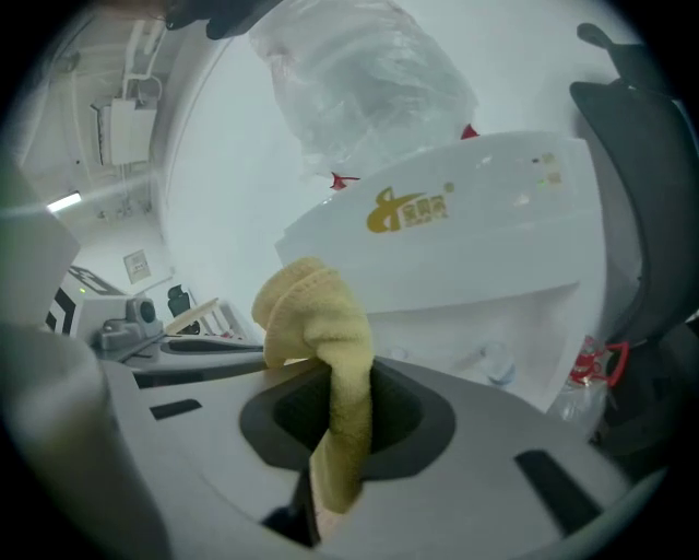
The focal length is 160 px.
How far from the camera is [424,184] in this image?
84 millimetres

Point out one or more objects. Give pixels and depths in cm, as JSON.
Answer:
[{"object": "dispenser", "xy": [470, 234], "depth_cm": 8.3}]

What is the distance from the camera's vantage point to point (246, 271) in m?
0.757

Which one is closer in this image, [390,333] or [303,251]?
[303,251]

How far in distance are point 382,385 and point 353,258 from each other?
0.087m

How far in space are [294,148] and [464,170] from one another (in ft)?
1.631

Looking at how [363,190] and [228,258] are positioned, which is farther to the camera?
[228,258]

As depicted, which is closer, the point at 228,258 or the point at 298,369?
the point at 298,369

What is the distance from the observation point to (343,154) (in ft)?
0.503

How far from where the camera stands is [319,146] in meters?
0.154

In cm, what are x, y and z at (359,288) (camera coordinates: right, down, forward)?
(0.7, 0.8, 13.1)

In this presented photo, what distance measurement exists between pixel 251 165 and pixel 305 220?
60.3 cm

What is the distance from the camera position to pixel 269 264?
63.2cm

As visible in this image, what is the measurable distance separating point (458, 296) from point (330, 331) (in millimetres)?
86

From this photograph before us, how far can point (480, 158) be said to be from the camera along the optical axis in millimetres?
64

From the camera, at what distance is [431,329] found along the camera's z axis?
157mm

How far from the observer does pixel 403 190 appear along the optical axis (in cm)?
9.0

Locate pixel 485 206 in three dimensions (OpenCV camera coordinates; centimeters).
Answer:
(7.5, -4.0, 7.3)
